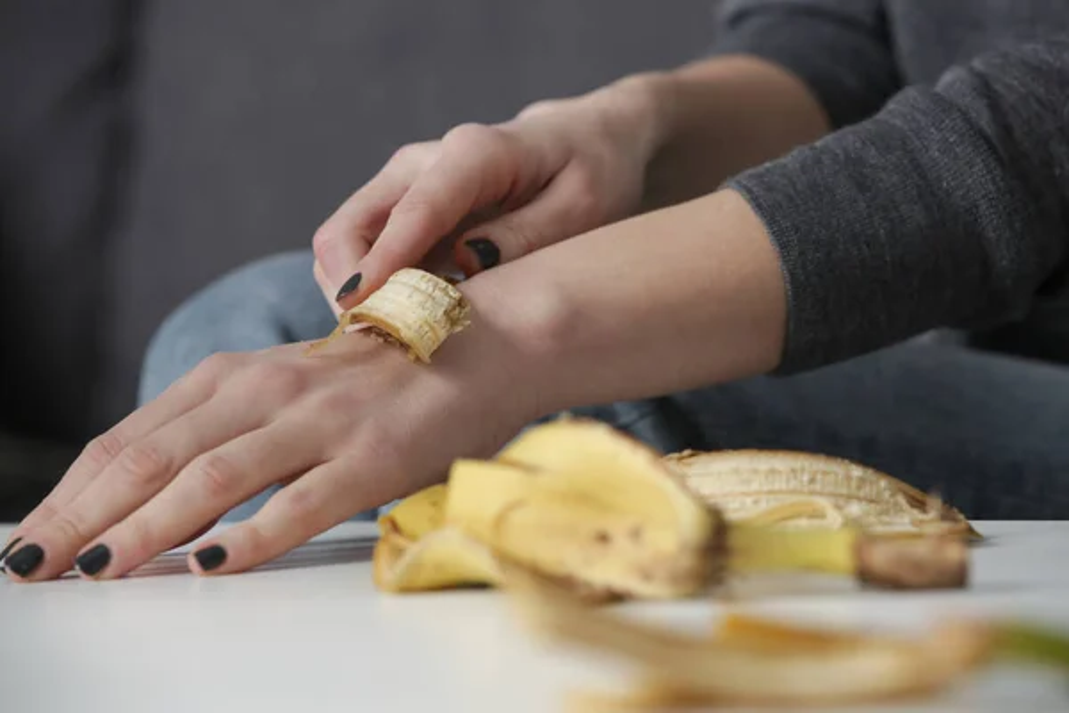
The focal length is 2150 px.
<question>camera to the inner white banana peel at 811,491 distance pls</question>
<answer>Maybe 26.5 inches.</answer>
<question>How much does the piece of banana peel at 636,526 measure along its longest side?</question>
<answer>6.1 inches, roughly.</answer>
